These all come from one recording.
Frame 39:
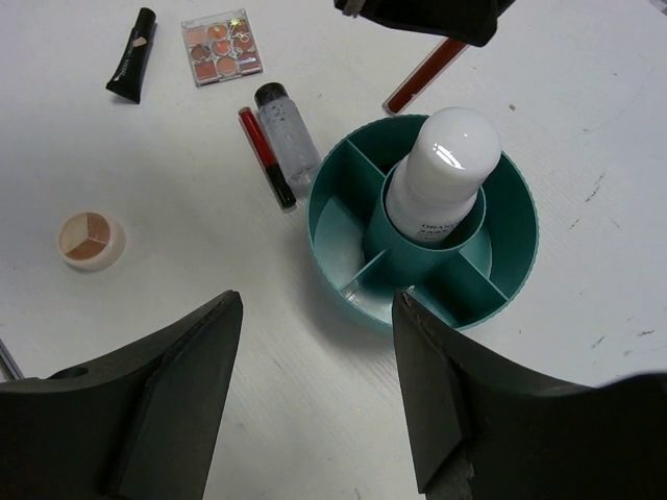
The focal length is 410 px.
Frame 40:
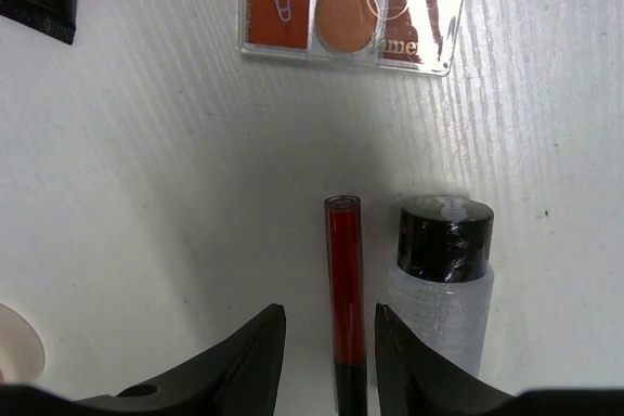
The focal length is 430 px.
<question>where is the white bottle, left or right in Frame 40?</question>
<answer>right</answer>
